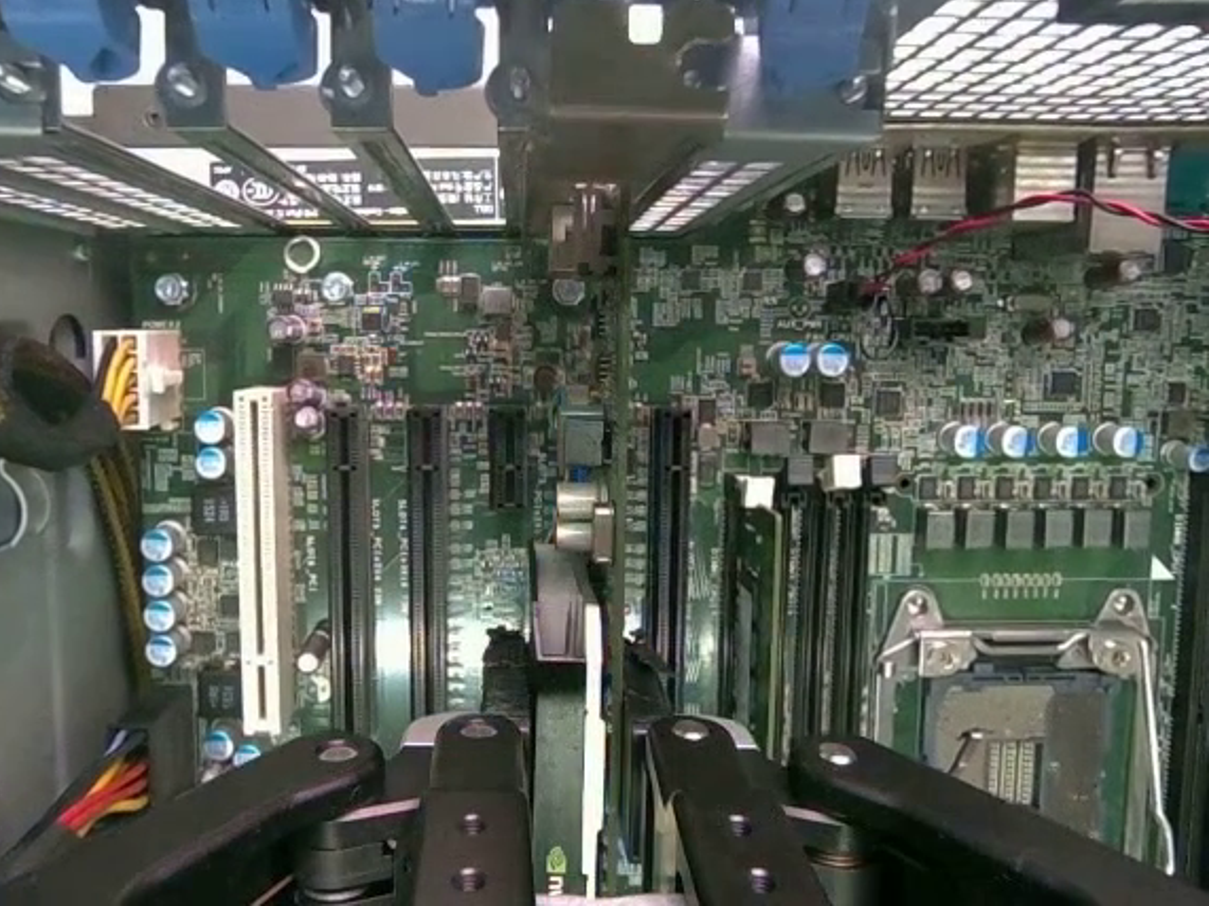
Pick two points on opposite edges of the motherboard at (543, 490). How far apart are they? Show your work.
True size: about 27.3 cm
Opposite edges: (145, 456), (1183, 547)
Apparent size = sqrt((1183 - 145)^2 + (547 - 456)^2) = 1042 px
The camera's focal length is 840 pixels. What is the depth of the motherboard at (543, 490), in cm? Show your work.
Depth = focal length * true size / apparent size = 840 * 27.3 / 1042 = 22.0 cm
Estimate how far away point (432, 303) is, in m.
0.21
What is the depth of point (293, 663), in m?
0.21
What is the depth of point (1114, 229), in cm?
18.2
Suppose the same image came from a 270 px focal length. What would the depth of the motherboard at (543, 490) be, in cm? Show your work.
Depth = focal length * true size / apparent size = 270 * 27.3 / 1042 = 7.1 cm
